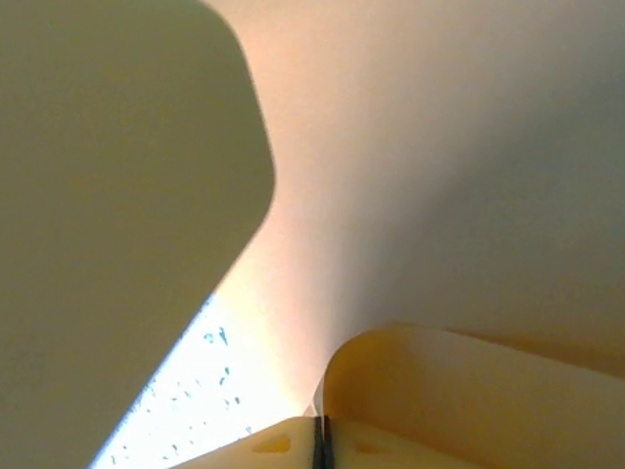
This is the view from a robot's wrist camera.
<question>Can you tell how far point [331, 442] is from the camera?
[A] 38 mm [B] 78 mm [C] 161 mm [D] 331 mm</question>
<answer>B</answer>
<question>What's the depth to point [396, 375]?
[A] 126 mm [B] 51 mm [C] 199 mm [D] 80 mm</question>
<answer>D</answer>
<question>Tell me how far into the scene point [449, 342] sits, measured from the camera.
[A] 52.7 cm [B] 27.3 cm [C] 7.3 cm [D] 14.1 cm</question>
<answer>C</answer>
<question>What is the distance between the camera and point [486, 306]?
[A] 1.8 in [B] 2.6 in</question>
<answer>B</answer>
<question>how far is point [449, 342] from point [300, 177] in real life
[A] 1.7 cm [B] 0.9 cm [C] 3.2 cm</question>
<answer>C</answer>
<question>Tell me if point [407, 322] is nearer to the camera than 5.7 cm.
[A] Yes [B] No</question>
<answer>B</answer>
